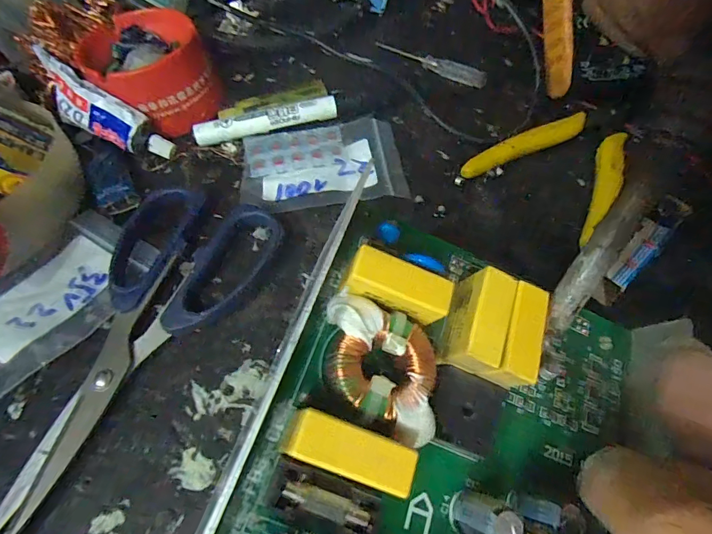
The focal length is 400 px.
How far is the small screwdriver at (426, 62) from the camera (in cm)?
29.9
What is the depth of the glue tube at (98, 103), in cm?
25.7
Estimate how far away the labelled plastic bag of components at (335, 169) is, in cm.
24.9
